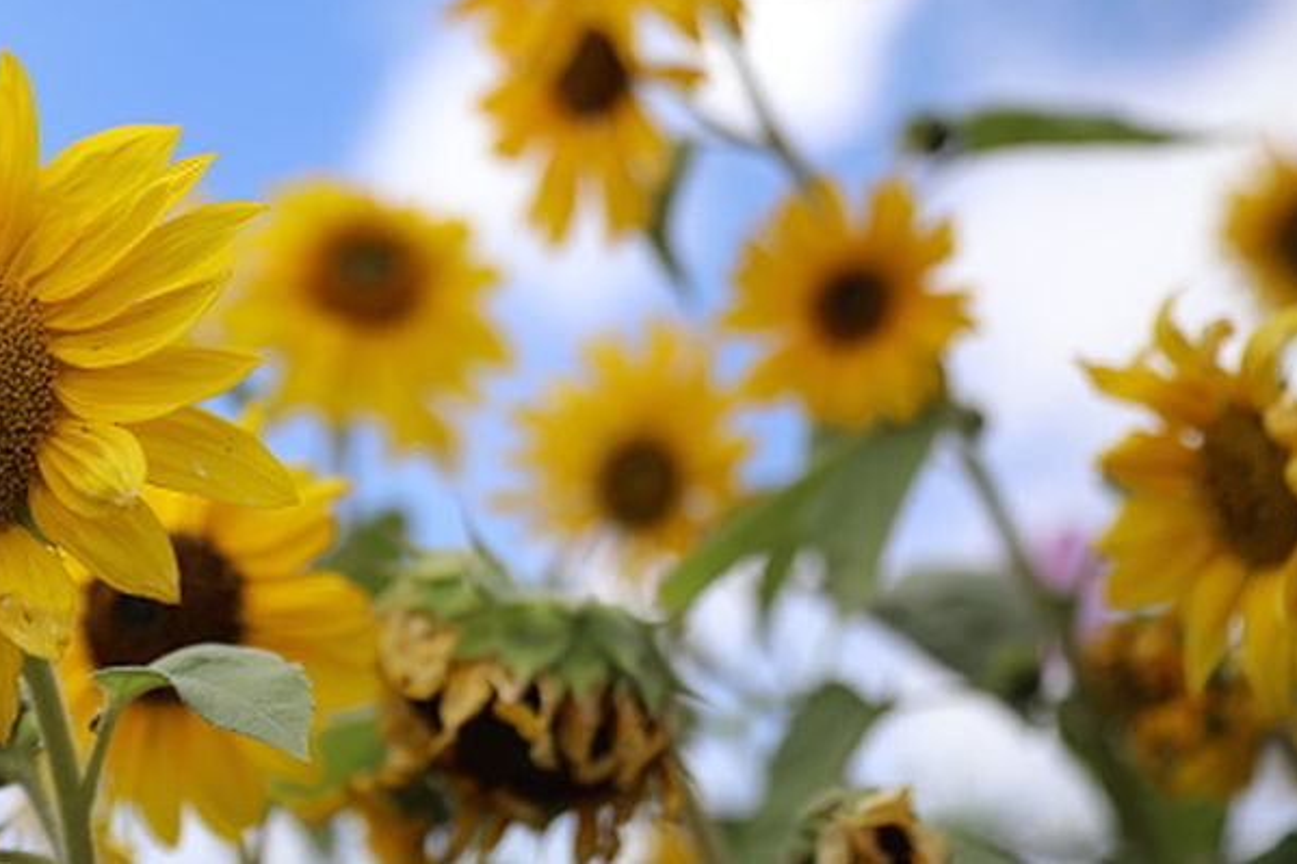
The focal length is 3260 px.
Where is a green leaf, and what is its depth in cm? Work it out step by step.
Position in the image: (1025, 131)
Opposite edges: (906, 133), (1189, 135)
Apparent size = √((1189 - 906)² + (135 - 133)²) = 283 px
Physical size ≈ 10.9 cm
Depth = focal length · physical size / apparent size = 3260 · 10.9 / 283 = 125.6 cm
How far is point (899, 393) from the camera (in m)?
1.321
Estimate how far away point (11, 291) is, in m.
0.751
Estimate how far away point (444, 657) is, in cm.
84.1
